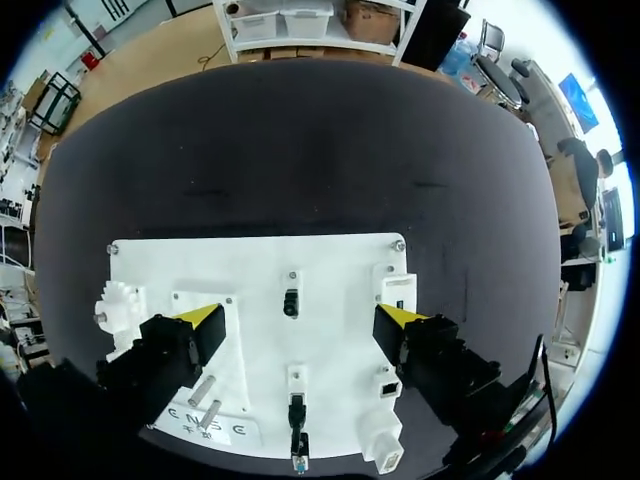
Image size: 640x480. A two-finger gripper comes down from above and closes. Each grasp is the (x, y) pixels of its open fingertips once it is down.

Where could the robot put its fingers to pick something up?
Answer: [[271, 304], [313, 302]]

